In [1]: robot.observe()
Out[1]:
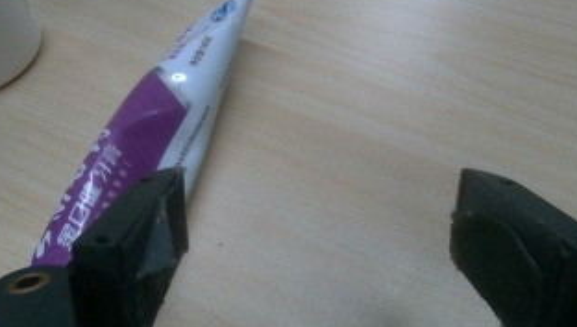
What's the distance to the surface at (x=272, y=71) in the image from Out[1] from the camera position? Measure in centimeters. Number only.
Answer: 19.5
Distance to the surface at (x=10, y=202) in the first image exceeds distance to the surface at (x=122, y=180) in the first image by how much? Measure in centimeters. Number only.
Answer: 2.5
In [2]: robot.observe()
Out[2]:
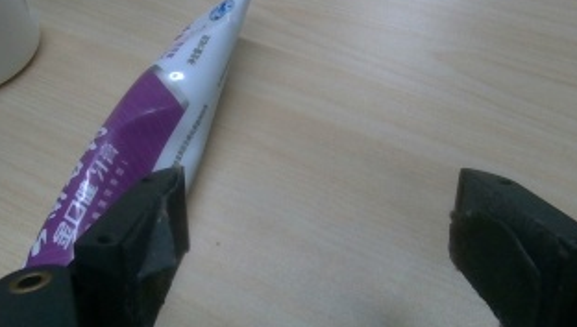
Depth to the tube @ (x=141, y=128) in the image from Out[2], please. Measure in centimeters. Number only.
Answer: 14.0
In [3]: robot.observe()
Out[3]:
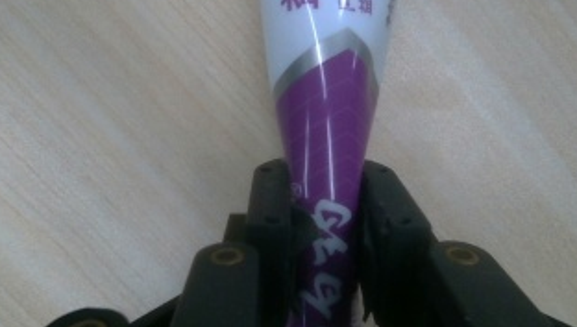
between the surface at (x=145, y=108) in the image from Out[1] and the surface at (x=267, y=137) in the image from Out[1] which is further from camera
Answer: surface at (x=267, y=137) in the image from Out[1]
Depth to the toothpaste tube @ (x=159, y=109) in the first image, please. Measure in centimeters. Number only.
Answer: 14.5
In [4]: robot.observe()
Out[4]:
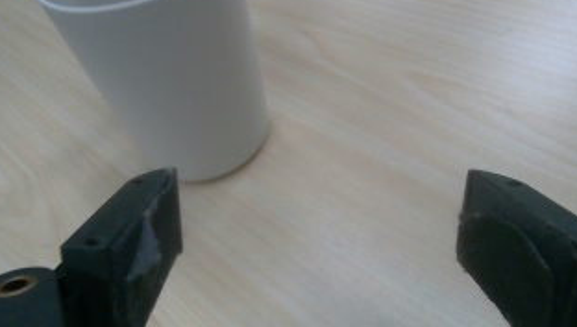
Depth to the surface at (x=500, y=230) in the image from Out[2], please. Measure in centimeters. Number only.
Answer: 7.7
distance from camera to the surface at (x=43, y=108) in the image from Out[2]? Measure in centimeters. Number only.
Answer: 18.3
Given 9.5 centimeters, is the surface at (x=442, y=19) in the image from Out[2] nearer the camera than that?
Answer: no
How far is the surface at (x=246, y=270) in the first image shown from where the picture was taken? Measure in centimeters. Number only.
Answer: 14.0
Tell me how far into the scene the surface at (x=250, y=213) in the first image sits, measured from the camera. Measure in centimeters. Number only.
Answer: 15.3
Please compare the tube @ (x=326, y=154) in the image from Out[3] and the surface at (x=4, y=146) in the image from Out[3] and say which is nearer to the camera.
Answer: tube @ (x=326, y=154) in the image from Out[3]
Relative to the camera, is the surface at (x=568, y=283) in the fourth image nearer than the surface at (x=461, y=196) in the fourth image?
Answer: yes
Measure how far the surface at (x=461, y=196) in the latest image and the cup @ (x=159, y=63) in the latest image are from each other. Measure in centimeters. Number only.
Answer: 13.4
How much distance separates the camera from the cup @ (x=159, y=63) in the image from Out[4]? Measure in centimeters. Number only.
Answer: 14.2
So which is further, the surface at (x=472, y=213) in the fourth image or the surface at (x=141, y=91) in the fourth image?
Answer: surface at (x=141, y=91) in the fourth image
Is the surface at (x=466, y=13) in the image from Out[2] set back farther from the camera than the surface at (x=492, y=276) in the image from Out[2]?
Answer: yes
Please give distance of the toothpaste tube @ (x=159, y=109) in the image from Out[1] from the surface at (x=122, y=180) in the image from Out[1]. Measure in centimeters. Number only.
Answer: 3.0
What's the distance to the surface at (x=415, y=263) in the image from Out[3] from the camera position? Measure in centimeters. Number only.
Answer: 7.2
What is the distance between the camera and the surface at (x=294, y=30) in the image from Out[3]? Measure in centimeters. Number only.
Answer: 7.7
